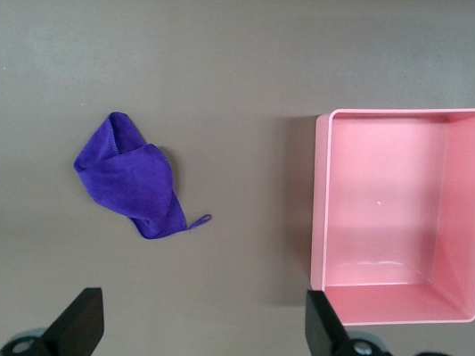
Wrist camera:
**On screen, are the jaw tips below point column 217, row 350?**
No

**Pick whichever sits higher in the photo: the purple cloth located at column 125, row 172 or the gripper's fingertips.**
The purple cloth located at column 125, row 172

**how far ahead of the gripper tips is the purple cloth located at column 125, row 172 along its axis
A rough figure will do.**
Approximately 37cm

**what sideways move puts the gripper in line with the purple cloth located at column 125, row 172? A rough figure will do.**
Left by 15cm

